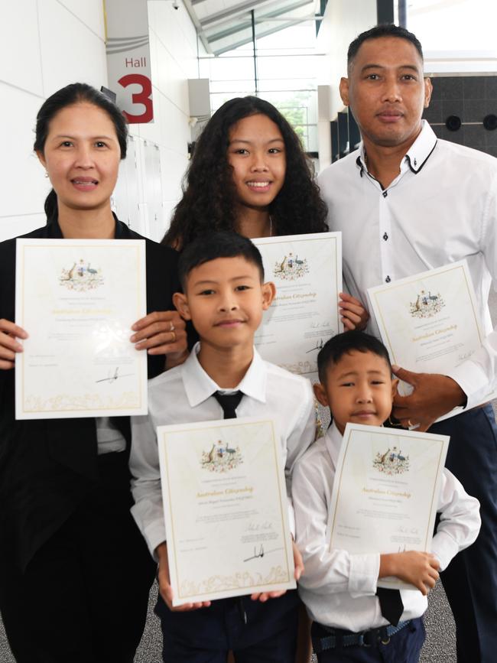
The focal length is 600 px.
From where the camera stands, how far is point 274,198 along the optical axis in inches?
70.4

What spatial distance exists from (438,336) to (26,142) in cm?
261

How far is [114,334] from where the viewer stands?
1322mm

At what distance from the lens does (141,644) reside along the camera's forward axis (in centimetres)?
211

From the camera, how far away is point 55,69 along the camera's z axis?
3854 millimetres

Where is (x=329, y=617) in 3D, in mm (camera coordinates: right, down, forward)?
(178, 626, 1310)

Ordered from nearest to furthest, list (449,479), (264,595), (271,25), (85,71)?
1. (264,595)
2. (449,479)
3. (85,71)
4. (271,25)

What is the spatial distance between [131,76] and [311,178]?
3.92 m

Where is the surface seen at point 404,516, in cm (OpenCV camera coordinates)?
(33, 40, 129)

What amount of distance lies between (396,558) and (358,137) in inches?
434

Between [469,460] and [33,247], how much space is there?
1215mm

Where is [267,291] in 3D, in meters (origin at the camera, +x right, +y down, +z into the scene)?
(0.05, -0.10, 1.45)

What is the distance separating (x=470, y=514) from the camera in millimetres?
1387

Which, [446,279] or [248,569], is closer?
[248,569]

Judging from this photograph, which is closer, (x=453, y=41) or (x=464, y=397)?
(x=464, y=397)

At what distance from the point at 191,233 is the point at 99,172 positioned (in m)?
0.45

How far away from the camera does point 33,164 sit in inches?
131

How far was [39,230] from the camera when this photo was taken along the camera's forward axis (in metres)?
1.47

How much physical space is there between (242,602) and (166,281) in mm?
765

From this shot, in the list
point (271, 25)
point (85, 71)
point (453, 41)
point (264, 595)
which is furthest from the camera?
point (271, 25)

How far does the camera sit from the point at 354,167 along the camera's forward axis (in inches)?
71.1

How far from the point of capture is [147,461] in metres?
1.38
